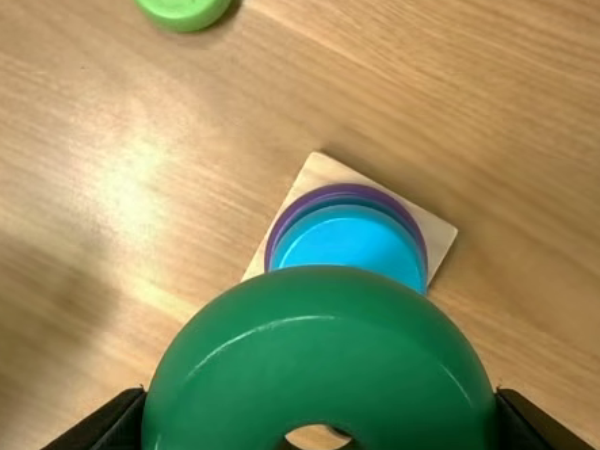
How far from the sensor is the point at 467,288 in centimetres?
28.1

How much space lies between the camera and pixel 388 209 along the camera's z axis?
0.749ft

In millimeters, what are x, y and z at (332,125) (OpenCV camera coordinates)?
(17, -52, 276)

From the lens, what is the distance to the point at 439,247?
0.856 ft

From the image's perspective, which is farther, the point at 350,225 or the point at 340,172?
the point at 340,172

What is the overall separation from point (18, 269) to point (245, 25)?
0.182 m

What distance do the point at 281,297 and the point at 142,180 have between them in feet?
0.724

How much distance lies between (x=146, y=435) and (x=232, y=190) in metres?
0.204

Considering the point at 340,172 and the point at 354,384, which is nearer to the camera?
the point at 354,384

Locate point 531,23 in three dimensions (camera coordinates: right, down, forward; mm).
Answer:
(119, -103, 263)

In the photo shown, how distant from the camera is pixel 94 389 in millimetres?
301

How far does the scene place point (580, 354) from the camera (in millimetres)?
281

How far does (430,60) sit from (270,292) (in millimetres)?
219

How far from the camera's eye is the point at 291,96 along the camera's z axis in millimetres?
275

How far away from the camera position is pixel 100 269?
0.960 ft

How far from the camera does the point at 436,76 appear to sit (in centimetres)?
26.9

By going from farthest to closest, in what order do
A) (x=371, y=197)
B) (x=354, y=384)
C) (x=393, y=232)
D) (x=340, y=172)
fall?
(x=340, y=172)
(x=371, y=197)
(x=393, y=232)
(x=354, y=384)
